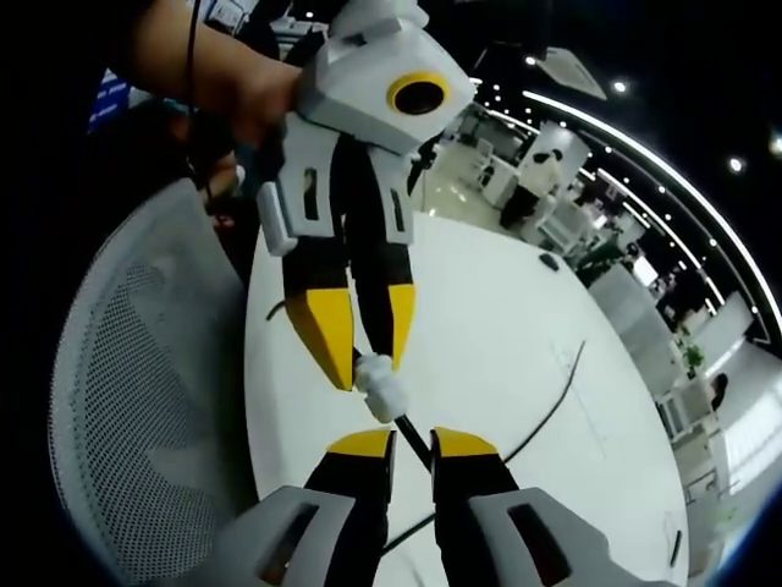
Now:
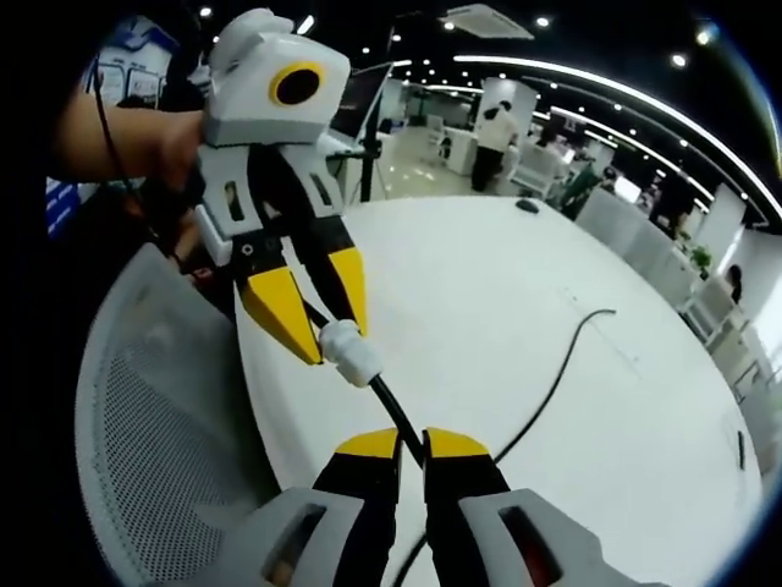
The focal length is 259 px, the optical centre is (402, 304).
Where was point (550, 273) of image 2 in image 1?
[552, 332]
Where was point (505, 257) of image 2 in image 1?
[516, 305]
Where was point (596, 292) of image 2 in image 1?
[588, 363]
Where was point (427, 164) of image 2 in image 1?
[463, 185]
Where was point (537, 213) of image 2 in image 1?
[556, 270]
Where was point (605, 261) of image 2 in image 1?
[604, 335]
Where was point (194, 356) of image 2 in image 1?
[198, 308]
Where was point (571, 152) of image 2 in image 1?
[603, 218]
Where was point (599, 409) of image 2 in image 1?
[559, 471]
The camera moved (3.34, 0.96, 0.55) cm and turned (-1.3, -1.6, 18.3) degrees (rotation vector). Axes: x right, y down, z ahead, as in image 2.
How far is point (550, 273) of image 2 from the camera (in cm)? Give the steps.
Same point in image 1: (552, 332)
Lens distortion: too large to triangulate
Depth ≈ 53.8 cm
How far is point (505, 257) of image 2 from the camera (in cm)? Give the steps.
Same point in image 1: (516, 305)
Lens distortion: too large to triangulate
Depth ≈ 55.1 cm
